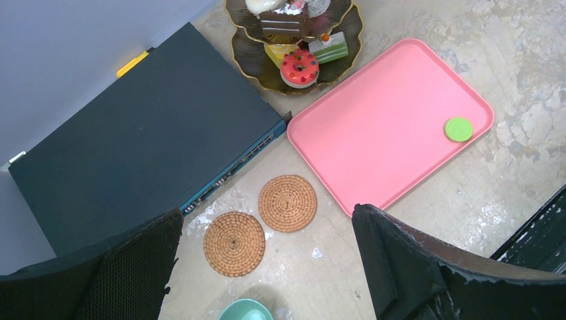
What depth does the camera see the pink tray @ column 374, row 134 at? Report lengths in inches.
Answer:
19.8 in
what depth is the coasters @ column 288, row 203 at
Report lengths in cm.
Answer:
49.1 cm
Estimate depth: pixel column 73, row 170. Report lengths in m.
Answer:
0.513 m
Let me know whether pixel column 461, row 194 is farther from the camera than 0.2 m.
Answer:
yes
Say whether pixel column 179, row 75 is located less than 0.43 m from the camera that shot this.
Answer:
no
